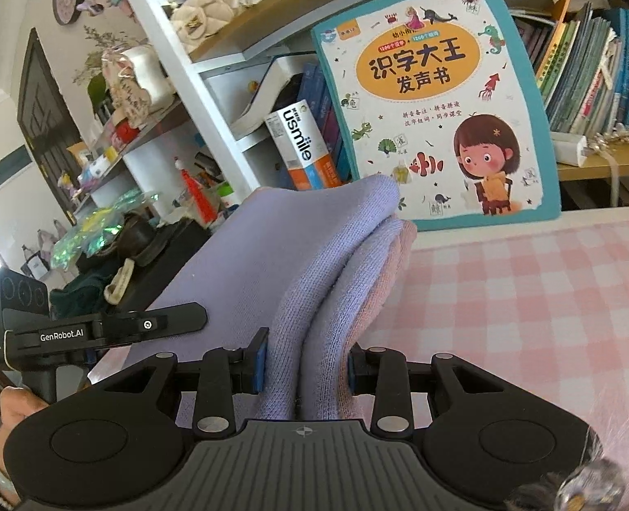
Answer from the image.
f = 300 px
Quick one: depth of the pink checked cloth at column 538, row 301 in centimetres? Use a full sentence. Measured from the camera, the pink checked cloth at column 538, row 301 is 18.7 cm away.
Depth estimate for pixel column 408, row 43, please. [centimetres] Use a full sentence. Pixel column 408, row 43 sits 26.3 cm from the camera.
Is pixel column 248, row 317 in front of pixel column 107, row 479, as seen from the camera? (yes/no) No.
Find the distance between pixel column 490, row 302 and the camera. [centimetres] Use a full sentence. Pixel column 490, row 302 appears at a camera distance of 21.2 cm.
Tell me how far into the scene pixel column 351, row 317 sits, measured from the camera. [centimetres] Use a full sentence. From the lens, pixel column 351, row 317 is about 11.1 cm away.
